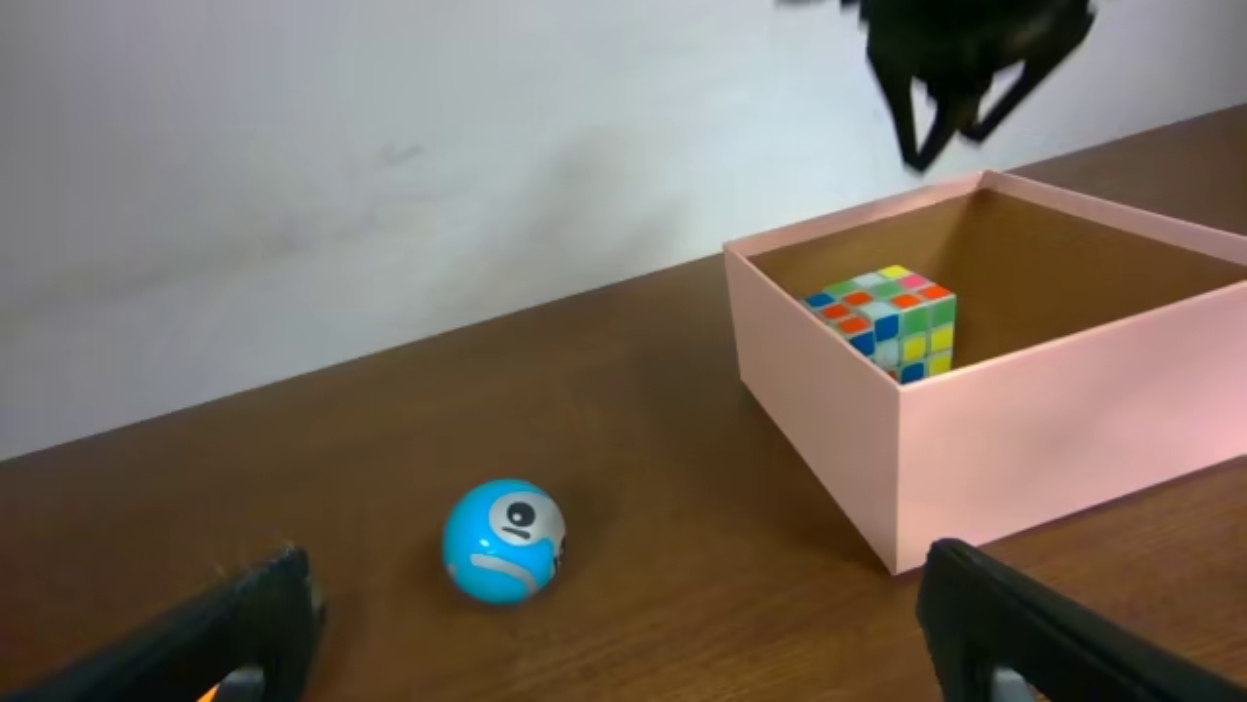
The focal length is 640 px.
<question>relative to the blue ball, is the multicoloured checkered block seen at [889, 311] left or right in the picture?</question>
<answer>right</answer>
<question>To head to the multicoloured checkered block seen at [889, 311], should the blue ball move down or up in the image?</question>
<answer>up</answer>
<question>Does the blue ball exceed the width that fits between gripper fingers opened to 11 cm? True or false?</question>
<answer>false</answer>
